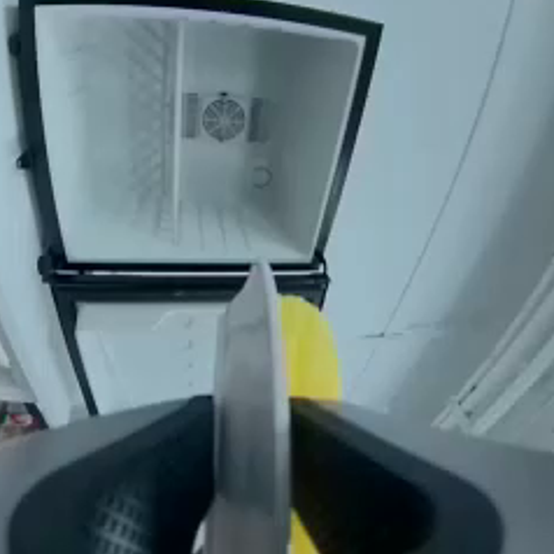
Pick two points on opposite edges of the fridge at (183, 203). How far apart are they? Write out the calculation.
Physical span ≈ 46.3 cm
Endpoints: (37, 198), (337, 209)
Apparent span = √((337 - 37)² + (209 - 198)²) = 300 px
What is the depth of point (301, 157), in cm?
63.1
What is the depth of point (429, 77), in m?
1.152
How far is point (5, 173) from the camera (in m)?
0.392
